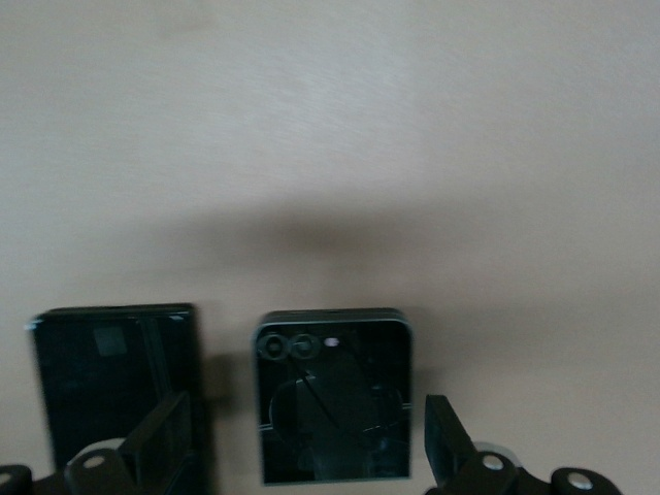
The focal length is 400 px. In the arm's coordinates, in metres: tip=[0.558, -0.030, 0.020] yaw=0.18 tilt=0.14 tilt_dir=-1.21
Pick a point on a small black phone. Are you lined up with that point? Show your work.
Small black phone: pixel (333, 366)
Going straight down, the gripper lands at: (308, 390)
Offset right in the picture ≈ 0.011 m
Offset up in the picture ≈ 0.011 m
Picture right, in the arm's axes = (cos(yaw), sin(yaw)) = (cos(0.18), sin(0.18)) = (0.984, 0.179)
Picture up, in the arm's axes = (-sin(yaw), cos(yaw)) = (-0.179, 0.984)
Move = offset right × picture right + offset up × picture up = 0.011 × (0.984, 0.179) + 0.011 × (-0.179, 0.984) = (0.009, 0.013) m
Target = tip + move = (0.558, -0.030) + (0.009, 0.013) = (0.567, -0.017) m
Distance to move = √(0.009² + 0.013²) = 0.016 m
Lined up (within 0.02 m)? 0.016 < 0.02, so yes
